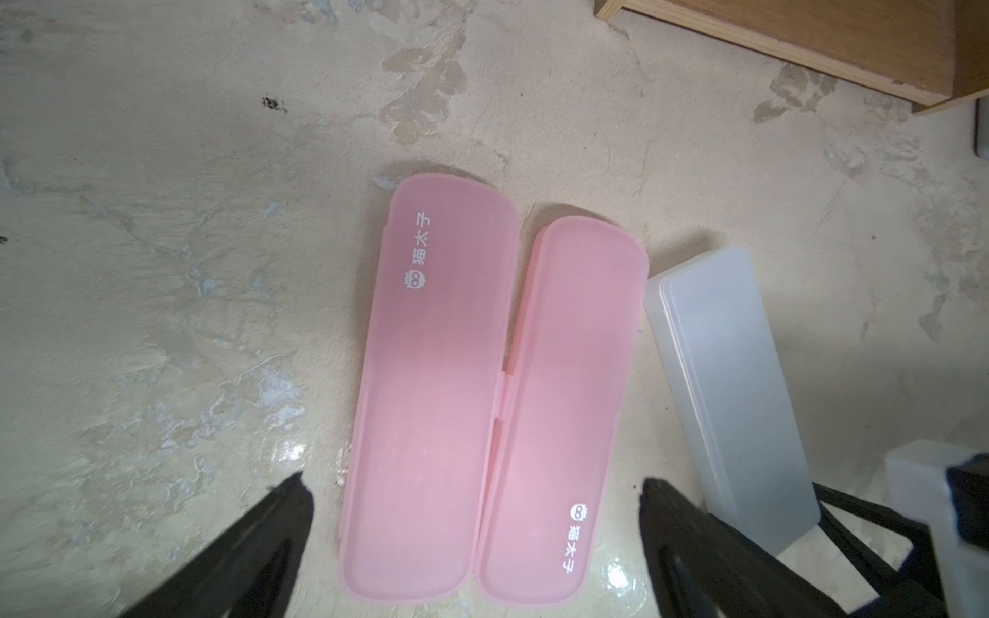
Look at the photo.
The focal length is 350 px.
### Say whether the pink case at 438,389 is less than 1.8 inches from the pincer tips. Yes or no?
No.

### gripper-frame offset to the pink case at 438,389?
0.9 inches to the left, 1.4 inches down, 3.3 inches forward.

